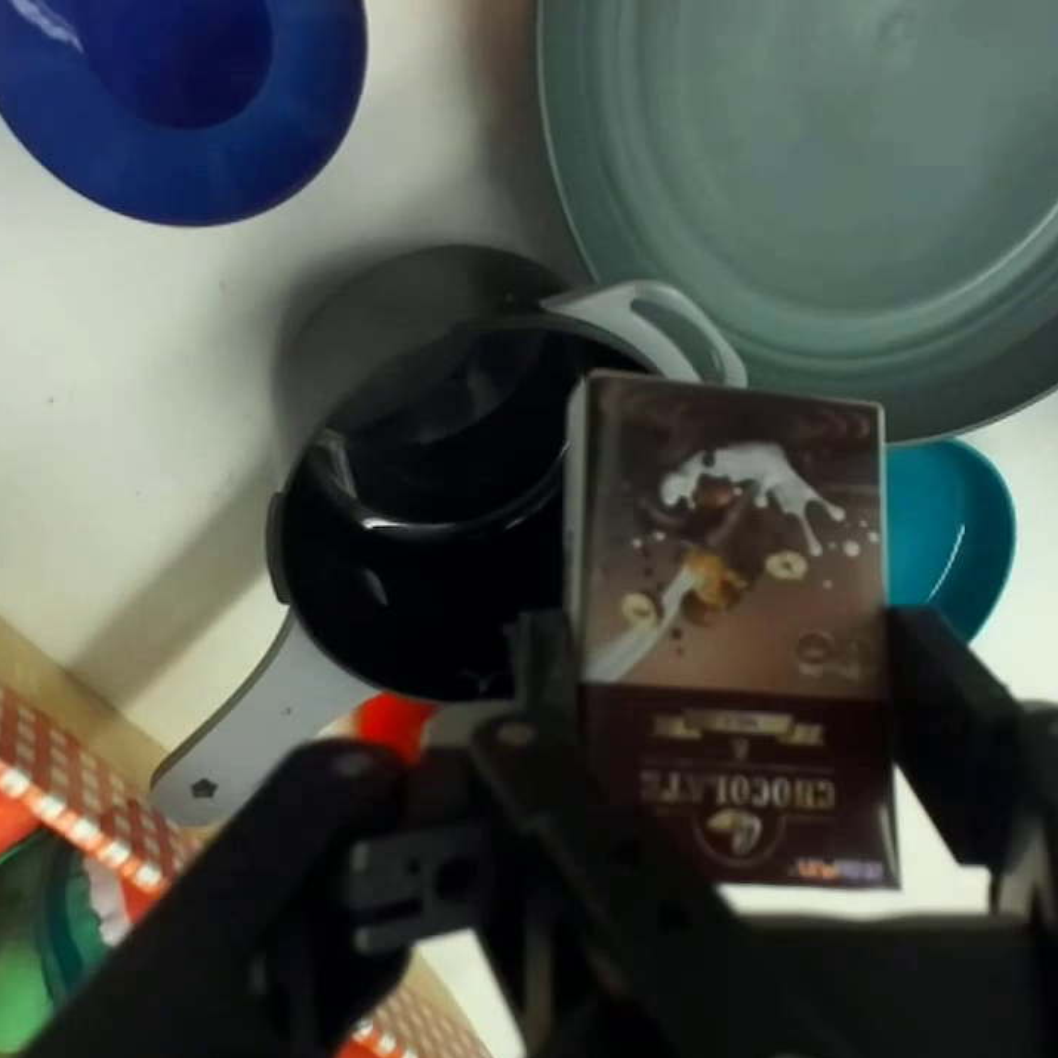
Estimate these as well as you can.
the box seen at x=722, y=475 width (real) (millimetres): 44
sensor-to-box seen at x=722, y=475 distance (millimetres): 154
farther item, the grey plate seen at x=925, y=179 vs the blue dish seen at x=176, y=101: grey plate
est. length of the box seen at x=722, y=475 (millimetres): 69
